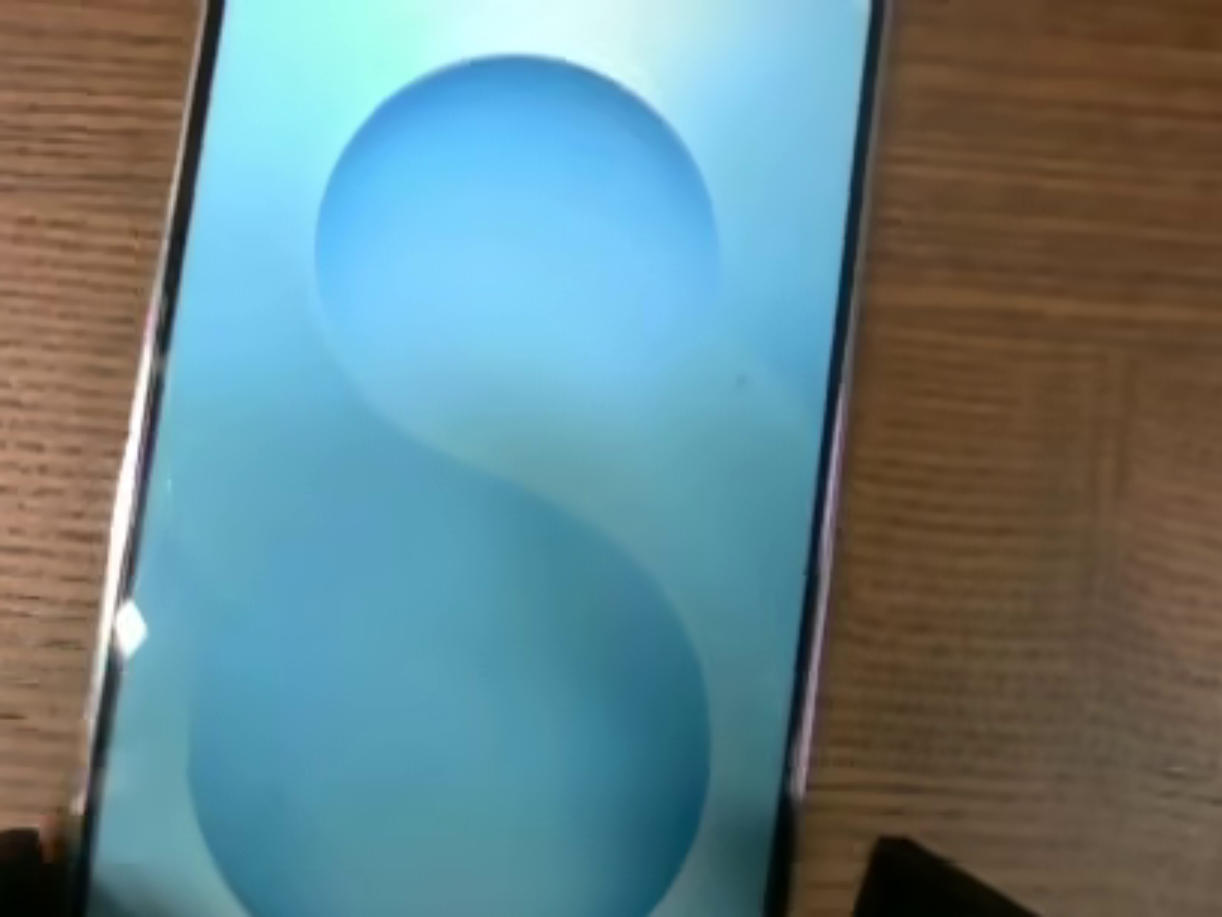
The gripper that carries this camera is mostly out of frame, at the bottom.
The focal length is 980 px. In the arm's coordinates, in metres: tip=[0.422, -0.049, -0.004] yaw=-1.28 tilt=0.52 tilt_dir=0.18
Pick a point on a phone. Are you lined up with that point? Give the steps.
Phone: at (459, 633)
Spot straight below the gripper: (461, 881)
Error right in the image ~ -0.001 m
Error up in the image ~ 0.024 m
Image right, in the arm's axes = (cos(yaw), sin(yaw)) = (cos(-1.28), sin(-1.28)) = (0.287, -0.958)
Image up, in the arm's axes = (-sin(yaw), cos(yaw)) = (0.958, 0.287)
Move = error right * image right + error up * image up = -0.001 * (0.287, -0.958) + 0.024 * (0.958, 0.287) = (0.023, 0.008) m
Goal = tip + move = (0.422, -0.049) + (0.023, 0.008) = (0.445, -0.041) m
Length of the move = sqrt(0.023**2 + 0.008**2) = 0.024 m
Lined up (within 0.02 m)? 0.024 >= 0.02, so no
